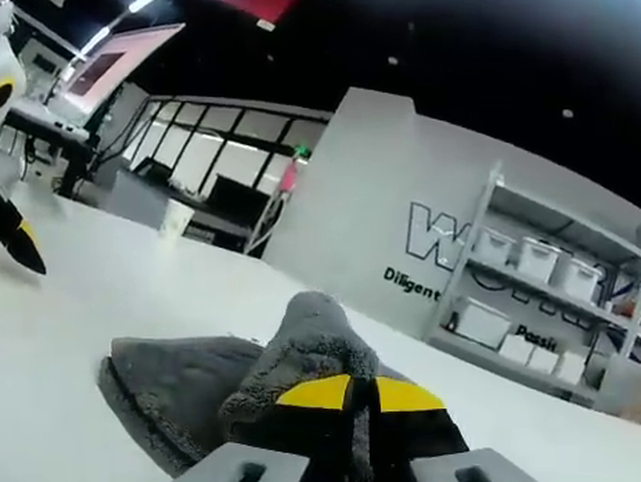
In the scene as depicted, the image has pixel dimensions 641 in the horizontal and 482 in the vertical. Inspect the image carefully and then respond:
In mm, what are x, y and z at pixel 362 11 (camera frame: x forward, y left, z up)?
(1892, -284, 1932)

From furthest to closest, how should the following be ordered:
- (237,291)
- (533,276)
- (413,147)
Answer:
(413,147)
(533,276)
(237,291)

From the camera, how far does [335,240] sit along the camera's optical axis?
8.978ft

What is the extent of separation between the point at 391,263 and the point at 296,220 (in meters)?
1.003

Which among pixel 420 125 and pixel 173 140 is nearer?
pixel 420 125

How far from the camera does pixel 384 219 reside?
2.647 meters

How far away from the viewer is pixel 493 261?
5.490ft

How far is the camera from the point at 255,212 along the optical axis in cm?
350.6

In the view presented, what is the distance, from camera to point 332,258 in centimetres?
272.1

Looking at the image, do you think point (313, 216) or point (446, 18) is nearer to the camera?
point (446, 18)

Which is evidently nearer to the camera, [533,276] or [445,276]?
[533,276]

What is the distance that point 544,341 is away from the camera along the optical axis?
6.164 ft

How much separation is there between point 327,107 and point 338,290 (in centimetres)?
247.9

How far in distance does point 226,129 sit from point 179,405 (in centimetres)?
503.1

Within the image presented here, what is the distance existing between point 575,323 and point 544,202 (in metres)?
1.221

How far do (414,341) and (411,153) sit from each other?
2287 millimetres

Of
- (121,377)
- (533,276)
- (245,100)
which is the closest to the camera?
(121,377)

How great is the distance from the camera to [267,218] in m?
2.782

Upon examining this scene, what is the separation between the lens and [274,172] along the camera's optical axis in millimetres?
3888

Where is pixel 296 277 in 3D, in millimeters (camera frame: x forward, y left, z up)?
(2783, 226, -349)

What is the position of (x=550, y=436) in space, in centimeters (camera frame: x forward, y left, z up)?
(28.6, -36.7, -32.9)

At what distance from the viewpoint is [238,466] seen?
52mm

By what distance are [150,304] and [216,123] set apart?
16.816ft
